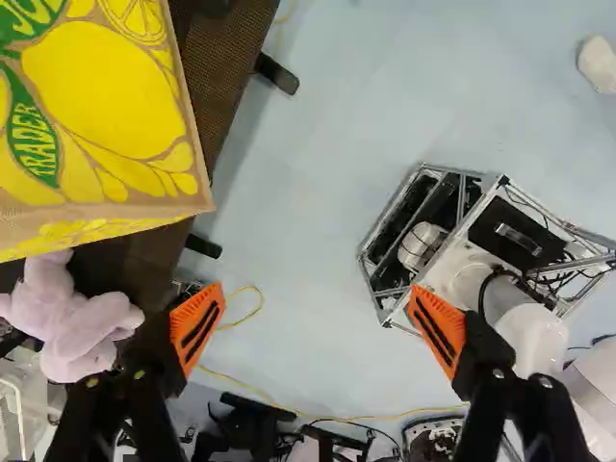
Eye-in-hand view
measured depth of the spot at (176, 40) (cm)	36.8
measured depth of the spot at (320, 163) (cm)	105.3
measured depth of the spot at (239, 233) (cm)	116.3
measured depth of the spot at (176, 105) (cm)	37.8
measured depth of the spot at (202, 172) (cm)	44.3
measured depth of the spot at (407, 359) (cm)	148.1
